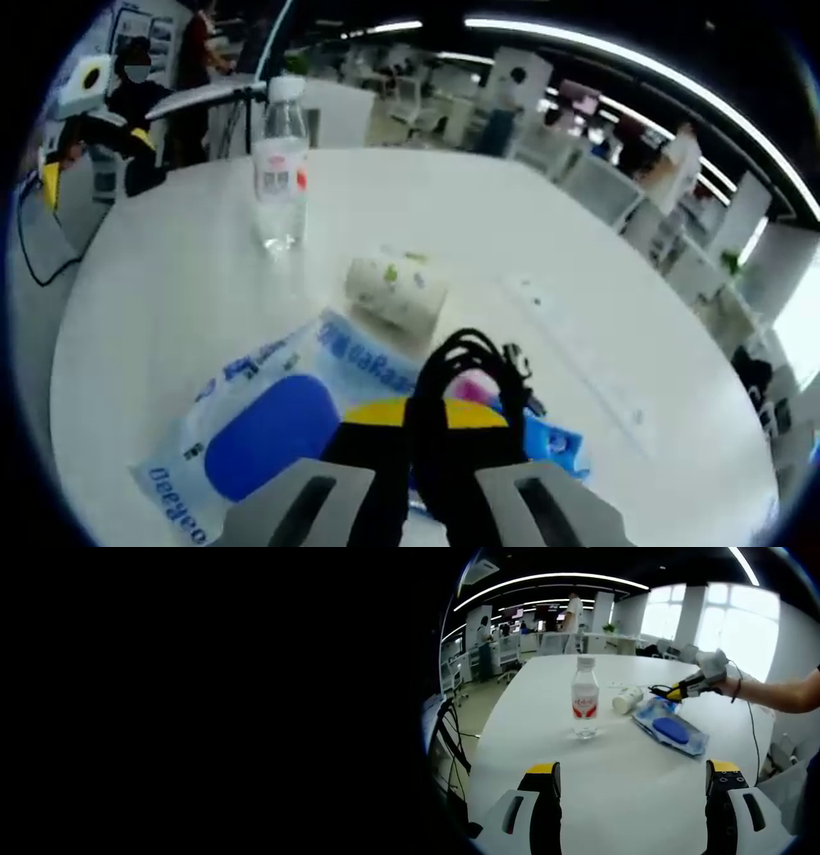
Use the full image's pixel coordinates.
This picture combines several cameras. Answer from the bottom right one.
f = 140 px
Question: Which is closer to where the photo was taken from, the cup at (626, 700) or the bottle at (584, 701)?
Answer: bottle

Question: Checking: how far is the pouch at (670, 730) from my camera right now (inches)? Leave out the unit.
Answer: 13.6

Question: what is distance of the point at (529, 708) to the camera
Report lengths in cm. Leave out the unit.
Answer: 33.3

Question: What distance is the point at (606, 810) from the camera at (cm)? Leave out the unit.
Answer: 16.6

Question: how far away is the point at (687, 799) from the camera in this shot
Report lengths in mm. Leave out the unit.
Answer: 193

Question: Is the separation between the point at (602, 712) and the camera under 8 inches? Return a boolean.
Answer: False

